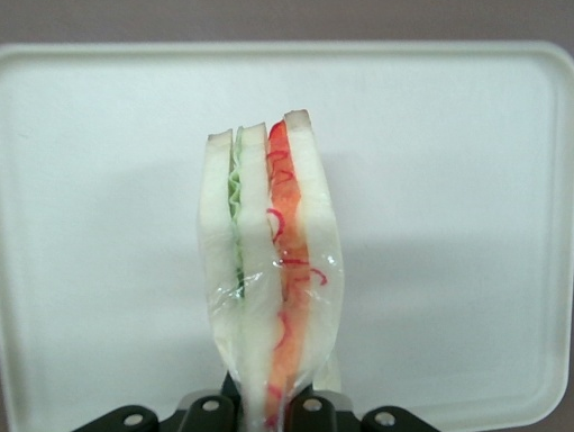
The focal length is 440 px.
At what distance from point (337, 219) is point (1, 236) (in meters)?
0.208

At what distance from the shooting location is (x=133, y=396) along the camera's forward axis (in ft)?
0.945

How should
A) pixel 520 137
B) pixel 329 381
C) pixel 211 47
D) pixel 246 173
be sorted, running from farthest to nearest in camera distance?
pixel 520 137
pixel 211 47
pixel 329 381
pixel 246 173

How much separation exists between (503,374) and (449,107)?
197mm

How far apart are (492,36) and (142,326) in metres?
0.298

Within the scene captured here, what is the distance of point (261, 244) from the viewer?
0.140 meters

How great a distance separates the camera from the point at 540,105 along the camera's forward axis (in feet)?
0.954

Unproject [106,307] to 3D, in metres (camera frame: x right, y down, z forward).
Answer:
(-0.115, 0.059, 0.281)

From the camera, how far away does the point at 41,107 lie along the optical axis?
0.872ft

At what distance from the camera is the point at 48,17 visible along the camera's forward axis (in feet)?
0.865

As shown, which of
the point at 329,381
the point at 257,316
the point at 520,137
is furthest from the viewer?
the point at 520,137

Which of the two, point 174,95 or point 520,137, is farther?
point 520,137

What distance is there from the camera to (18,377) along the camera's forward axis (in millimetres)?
281

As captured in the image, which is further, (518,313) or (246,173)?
(518,313)

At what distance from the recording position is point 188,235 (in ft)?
0.921

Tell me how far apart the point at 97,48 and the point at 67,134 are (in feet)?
0.175

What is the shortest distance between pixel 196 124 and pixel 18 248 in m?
0.132

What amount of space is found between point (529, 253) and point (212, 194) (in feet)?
0.818

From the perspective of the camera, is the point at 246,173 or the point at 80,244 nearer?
the point at 246,173

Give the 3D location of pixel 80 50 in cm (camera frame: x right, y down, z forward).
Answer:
(-12.1, -9.7, 26.5)

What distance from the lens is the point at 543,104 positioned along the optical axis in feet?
0.955

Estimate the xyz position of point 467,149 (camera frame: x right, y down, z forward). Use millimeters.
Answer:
(122, -45, 290)

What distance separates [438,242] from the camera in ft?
0.966
